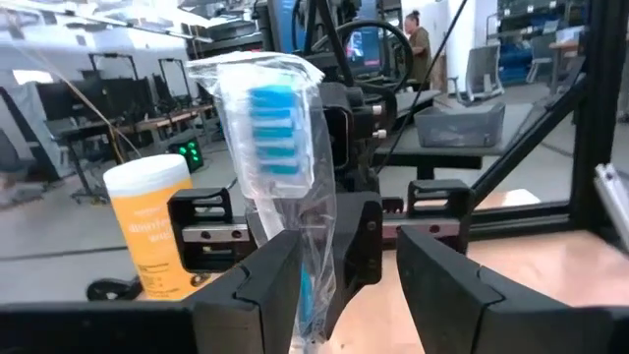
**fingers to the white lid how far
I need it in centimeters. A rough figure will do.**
38 cm

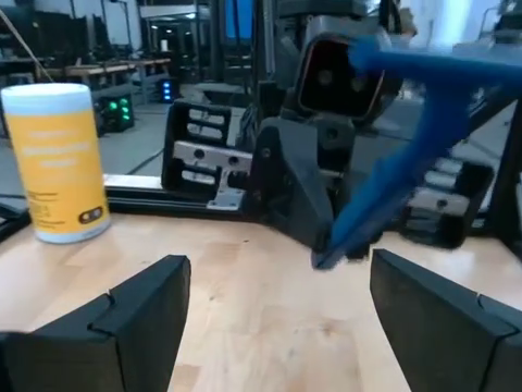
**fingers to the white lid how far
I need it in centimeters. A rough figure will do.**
44 cm

